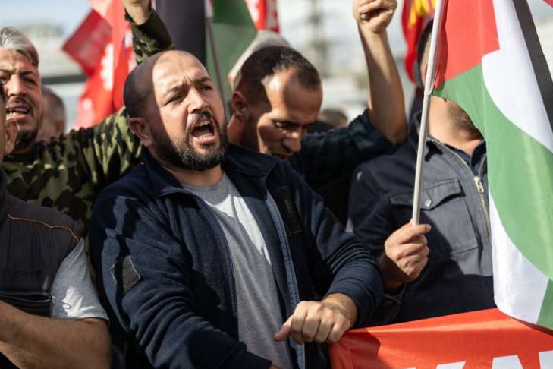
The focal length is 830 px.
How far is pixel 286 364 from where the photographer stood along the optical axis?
8.49ft

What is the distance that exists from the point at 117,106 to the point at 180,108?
51.8 inches

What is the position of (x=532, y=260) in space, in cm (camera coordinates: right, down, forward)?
(76, 23, 255)

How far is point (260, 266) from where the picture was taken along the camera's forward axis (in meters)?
2.63

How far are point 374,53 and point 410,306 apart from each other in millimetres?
1046

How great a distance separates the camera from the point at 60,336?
2.24 meters

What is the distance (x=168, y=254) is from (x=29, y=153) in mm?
1221

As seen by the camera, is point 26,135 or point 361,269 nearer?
point 361,269

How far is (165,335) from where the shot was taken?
2345 millimetres

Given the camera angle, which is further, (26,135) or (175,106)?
(26,135)

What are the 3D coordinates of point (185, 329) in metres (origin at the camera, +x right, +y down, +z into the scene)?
(-0.26, 0.40, 2.32)

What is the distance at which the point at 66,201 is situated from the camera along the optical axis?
3292 millimetres

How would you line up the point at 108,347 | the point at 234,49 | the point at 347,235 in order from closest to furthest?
the point at 108,347
the point at 347,235
the point at 234,49

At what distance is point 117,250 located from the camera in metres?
2.51

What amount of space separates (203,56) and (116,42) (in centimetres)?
45

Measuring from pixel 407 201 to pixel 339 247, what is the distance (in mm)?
620

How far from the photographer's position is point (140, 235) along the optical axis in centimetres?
253

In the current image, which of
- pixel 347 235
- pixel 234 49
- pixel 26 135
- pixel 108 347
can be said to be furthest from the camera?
pixel 234 49

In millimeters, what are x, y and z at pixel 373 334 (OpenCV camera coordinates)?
(304, 472, 2652)

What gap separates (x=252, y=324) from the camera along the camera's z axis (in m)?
2.56

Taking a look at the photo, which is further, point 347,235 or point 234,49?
point 234,49

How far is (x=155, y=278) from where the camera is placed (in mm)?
2429

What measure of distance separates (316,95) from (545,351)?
1728 mm
